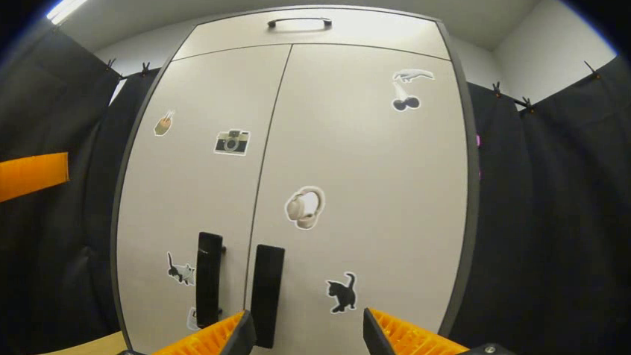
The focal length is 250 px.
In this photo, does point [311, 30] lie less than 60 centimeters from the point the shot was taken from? yep
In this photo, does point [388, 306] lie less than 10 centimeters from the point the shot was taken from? nope
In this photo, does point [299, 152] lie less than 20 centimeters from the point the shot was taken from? nope
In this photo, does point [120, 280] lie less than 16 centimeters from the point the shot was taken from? nope
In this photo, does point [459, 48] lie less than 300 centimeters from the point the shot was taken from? yep
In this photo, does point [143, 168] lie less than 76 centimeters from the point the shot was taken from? yep
